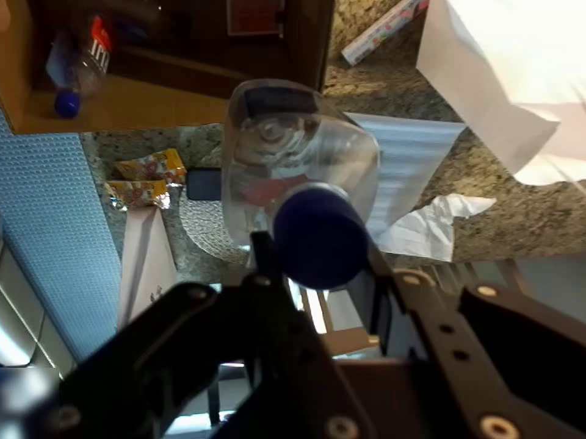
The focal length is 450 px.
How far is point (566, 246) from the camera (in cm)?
111.0
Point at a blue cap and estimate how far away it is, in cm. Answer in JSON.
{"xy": [320, 238], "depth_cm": 15.0}
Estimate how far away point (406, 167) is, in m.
0.832
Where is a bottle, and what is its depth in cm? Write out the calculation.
Position in the image: (298, 154)
Opposite edges: (222, 173), (374, 195)
Apparent size = sqrt((374 - 222)^2 + (195 - 173)^2) = 154 px
Real size: about 6.8 cm
Distance = focal length * real size / apparent size = 450 * 6.8 / 154 = 19.9 cm
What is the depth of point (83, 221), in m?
2.218
